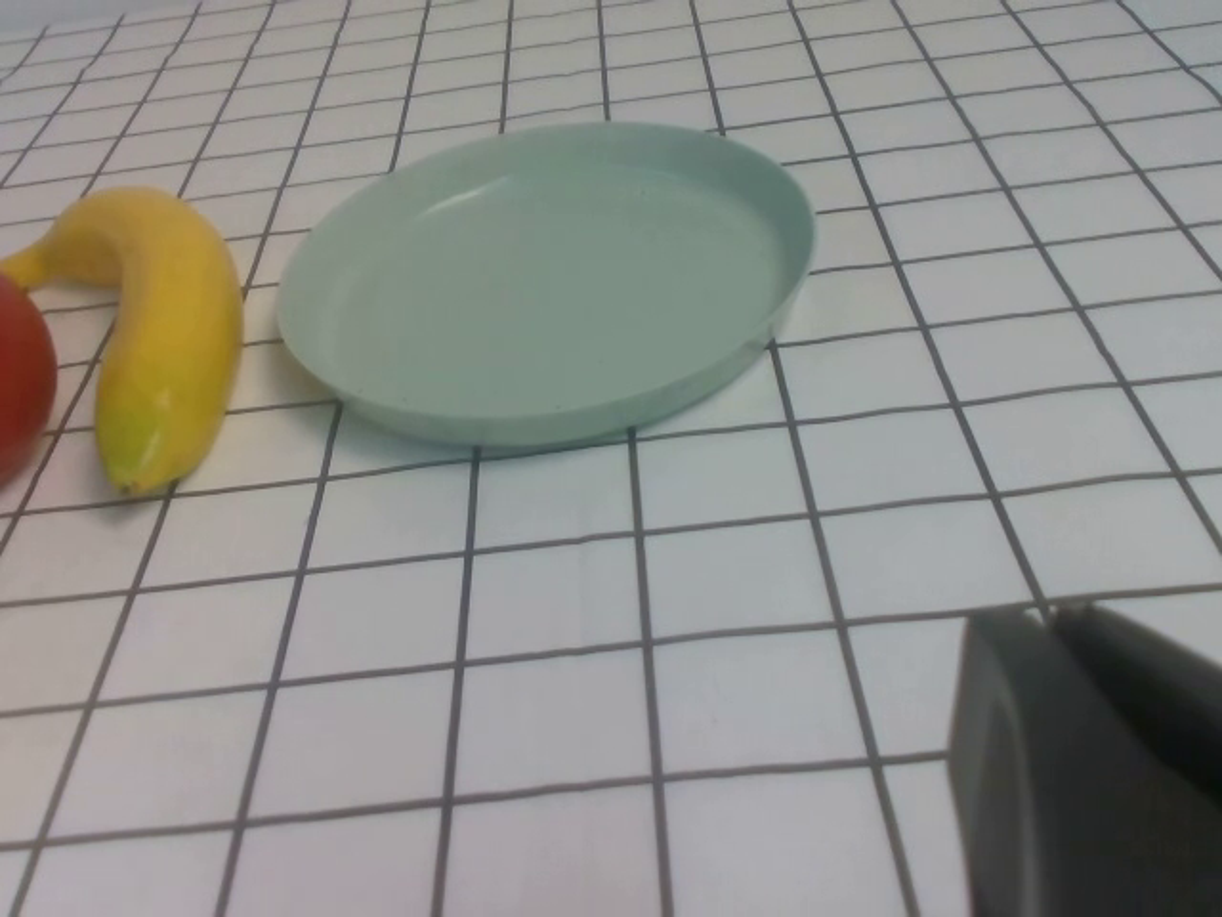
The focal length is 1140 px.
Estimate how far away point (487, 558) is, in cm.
30.5
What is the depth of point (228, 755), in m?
0.270
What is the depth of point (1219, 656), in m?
0.255
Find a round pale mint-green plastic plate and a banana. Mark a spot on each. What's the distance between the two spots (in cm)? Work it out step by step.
Round pale mint-green plastic plate: pixel (548, 285), depth ≈ 39.1 cm
Banana: pixel (138, 239), depth ≈ 38.9 cm
Gap across the image ≈ 13.8 cm
Depth gap = 39.1 - 38.9 = 0.2 cm
Distance = sqrt(gap across the image^2 + depth gap^2) = sqrt(13.8^2 + 0.2^2) = 13.8 cm
